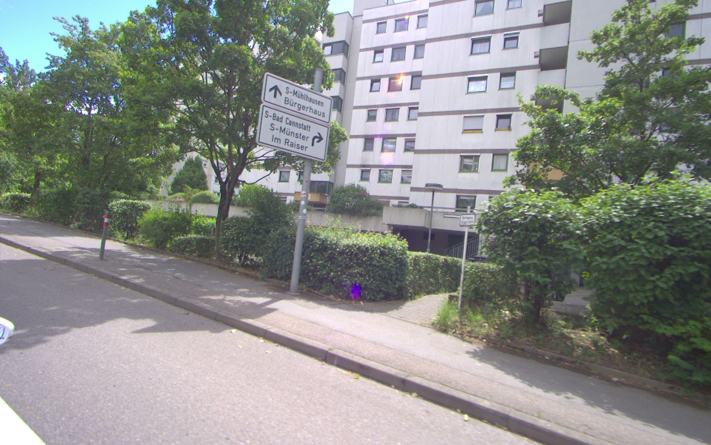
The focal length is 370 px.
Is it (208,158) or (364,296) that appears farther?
(208,158)

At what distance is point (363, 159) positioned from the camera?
34.4 meters

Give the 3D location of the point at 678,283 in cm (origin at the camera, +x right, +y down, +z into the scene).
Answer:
(401, 61, 456)

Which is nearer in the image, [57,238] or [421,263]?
[421,263]

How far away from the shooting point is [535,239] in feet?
17.1

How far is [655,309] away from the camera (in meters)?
4.67

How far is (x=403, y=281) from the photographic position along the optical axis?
7.90 m

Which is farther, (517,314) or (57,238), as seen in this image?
(57,238)

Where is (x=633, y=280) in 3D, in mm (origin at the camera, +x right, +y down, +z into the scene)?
(3458, 576, 4572)

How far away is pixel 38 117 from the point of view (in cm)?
1382

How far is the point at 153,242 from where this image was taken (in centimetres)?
1125

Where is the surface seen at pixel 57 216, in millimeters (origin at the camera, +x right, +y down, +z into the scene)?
(-13201, -700, 16095)

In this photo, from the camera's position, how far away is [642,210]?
4.61 m

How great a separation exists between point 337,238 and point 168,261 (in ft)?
16.0

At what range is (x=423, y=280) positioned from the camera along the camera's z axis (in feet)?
29.5

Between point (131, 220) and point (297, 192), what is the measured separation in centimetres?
2219

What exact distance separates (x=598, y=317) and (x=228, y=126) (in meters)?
8.57

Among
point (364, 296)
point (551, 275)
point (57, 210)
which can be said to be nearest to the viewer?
point (551, 275)

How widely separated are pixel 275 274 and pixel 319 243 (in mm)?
1639

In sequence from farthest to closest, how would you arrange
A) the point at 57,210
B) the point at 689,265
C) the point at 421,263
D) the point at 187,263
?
the point at 57,210
the point at 187,263
the point at 421,263
the point at 689,265

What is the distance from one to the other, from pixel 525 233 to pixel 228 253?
7191 millimetres

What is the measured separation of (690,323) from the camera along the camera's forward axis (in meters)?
4.39

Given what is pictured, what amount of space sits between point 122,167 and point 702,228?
1733 cm
